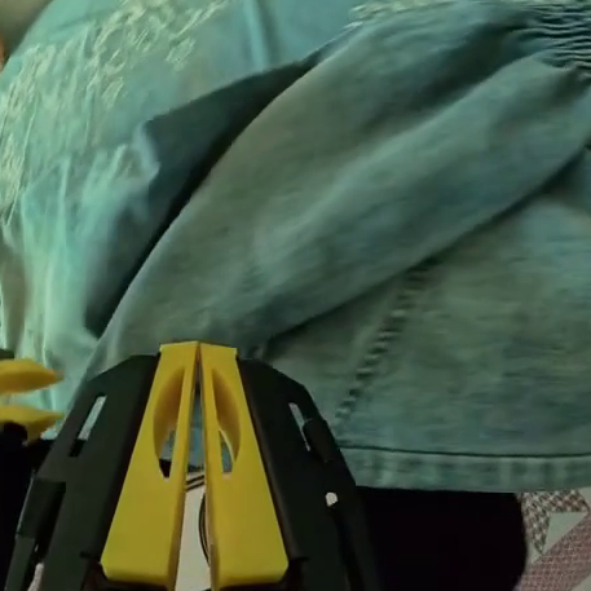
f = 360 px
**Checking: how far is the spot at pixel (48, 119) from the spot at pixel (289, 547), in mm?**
~713 mm

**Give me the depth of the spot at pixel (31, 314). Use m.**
~0.369 m

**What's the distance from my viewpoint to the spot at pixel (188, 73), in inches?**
~14.6 in

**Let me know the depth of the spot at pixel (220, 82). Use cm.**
~34.7 cm

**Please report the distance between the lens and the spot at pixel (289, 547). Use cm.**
~5.9 cm

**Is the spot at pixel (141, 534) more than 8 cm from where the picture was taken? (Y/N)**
N

